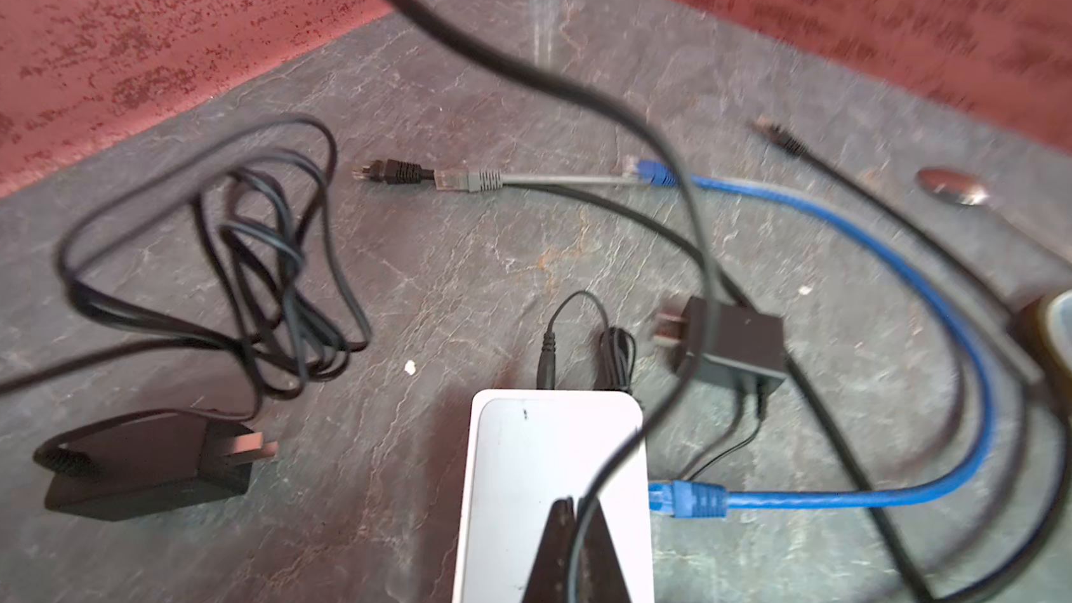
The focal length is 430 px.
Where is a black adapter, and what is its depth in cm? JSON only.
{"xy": [742, 363], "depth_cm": 20.7}
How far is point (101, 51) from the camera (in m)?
0.29
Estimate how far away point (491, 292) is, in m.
0.25
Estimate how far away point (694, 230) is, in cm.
27.7
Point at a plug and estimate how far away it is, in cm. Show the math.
Pixel: (171, 461)
Endpoints: (149, 417), (168, 509)
Apparent span = sqrt((168 - 149)^2 + (509 - 417)^2) = 94 px
Real span ≈ 3.7 cm
Distance = focal length * real span / apparent span = 430 * 3.7 / 94 = 16.9 cm
